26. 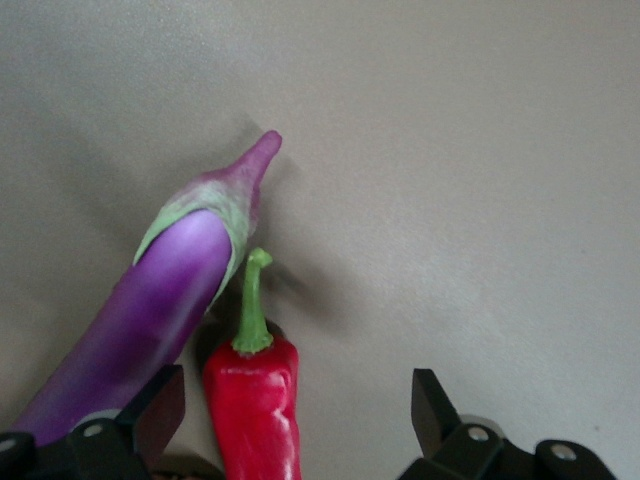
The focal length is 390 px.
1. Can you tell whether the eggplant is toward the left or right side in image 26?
left
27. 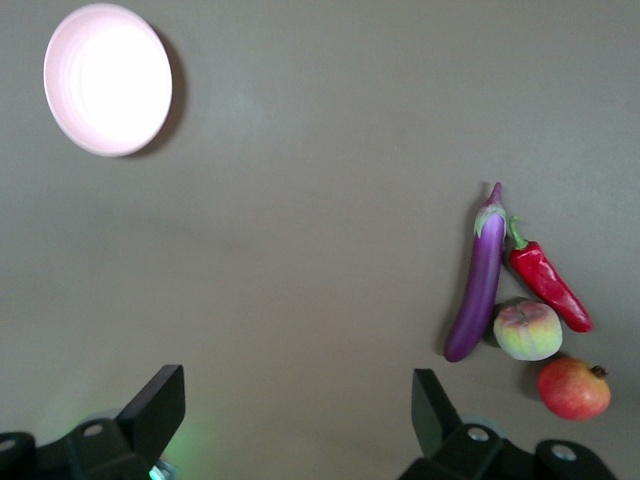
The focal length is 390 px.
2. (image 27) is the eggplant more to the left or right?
right
